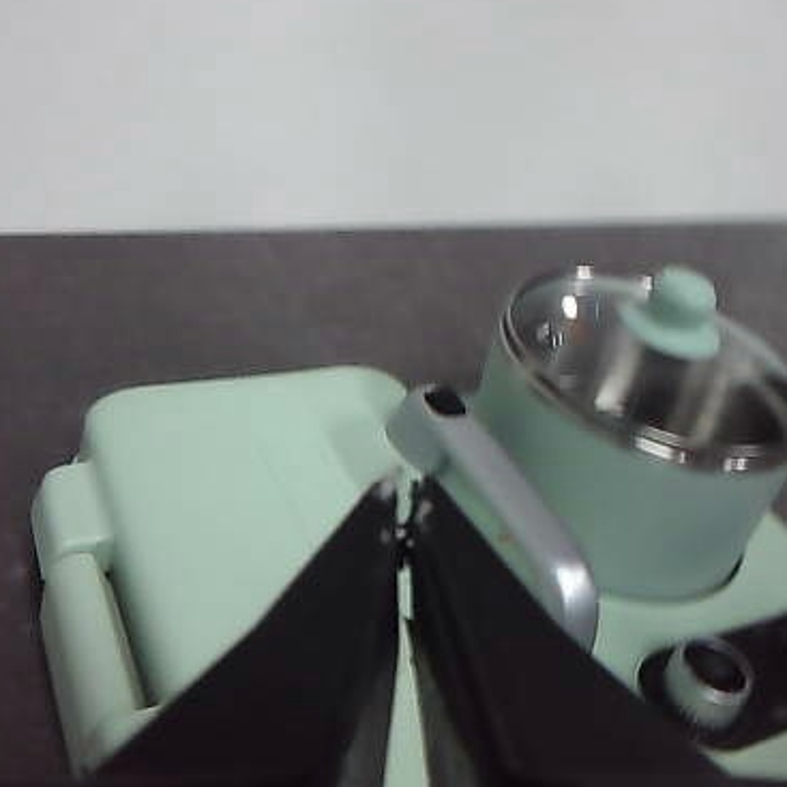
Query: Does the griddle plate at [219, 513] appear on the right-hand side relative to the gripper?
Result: no
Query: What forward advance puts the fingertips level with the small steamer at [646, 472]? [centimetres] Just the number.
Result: 25.0
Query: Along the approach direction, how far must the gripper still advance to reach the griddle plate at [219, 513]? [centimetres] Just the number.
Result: 22.8
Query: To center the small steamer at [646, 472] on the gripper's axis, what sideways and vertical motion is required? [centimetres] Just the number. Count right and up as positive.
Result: [10.4, -15.5]
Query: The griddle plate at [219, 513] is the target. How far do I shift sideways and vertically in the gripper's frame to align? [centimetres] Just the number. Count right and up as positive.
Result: [-7.6, -16.0]
